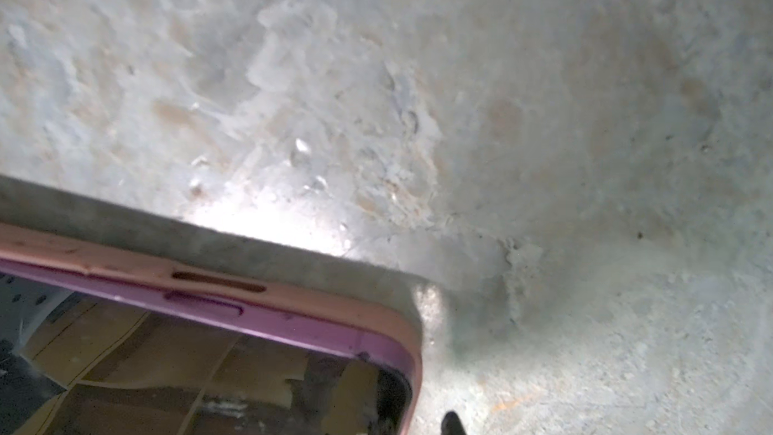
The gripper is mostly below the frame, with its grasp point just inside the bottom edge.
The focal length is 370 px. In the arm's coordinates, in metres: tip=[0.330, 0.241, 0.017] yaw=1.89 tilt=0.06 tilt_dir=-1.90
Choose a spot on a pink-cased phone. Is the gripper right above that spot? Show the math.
Pink-cased phone: at (324, 323)
Going straight down, the gripper lands at: (413, 381)
Error right in the image ≈ -0.020 m
Error up in the image ≈ 0.029 m
Image right, in the arm's axes = (cos(yaw), sin(yaw)) = (cos(1.89), sin(1.89)) = (-0.314, 0.949)
Image up, in the arm's axes = (-sin(yaw), cos(yaw)) = (-0.949, -0.314)
Move = error right × image right + error up × image up = -0.020 × (-0.314, 0.949) + 0.029 × (-0.949, -0.314) = (-0.021, -0.028) m
Target = tip + move = (0.330, 0.241) + (-0.021, -0.028) = (0.309, 0.213) m
Length of the move = √((-0.021)² + (-0.028)²) = 0.035 m
Lined up (within 0.02 m)? 0.035 ≥ 0.02, so no
